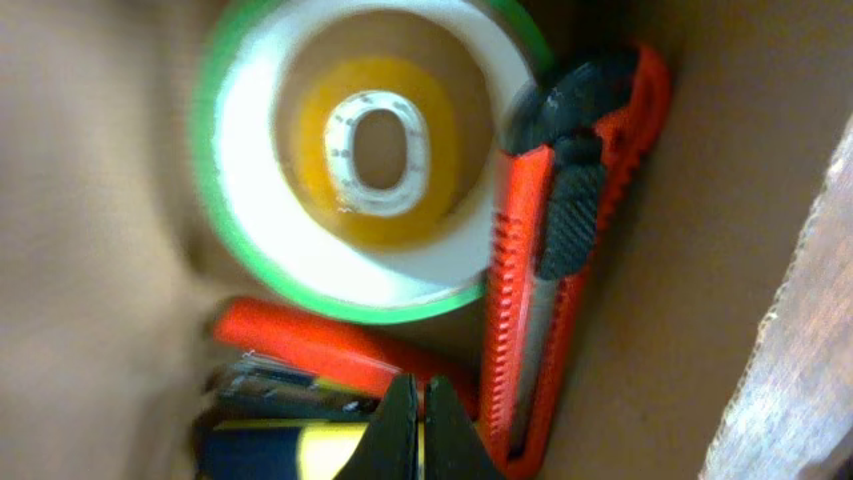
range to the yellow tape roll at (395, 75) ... 5.1 inches.
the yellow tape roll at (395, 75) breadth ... 2.0 inches.
